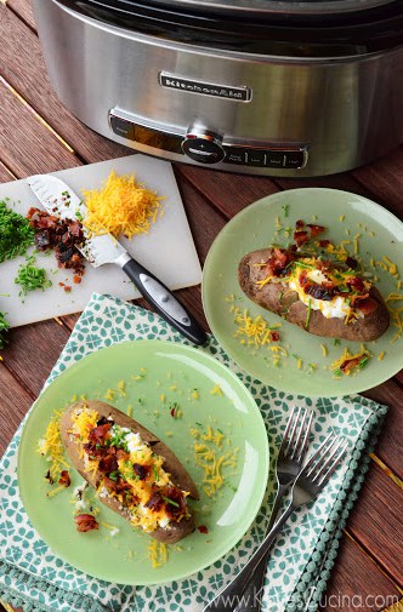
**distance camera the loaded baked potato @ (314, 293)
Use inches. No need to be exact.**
Approx. 46 in.

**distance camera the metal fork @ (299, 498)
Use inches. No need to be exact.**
Approx. 46 in.

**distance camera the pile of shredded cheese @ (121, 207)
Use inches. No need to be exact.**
Approx. 49 in.

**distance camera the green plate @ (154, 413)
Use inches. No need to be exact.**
Approx. 48 in.

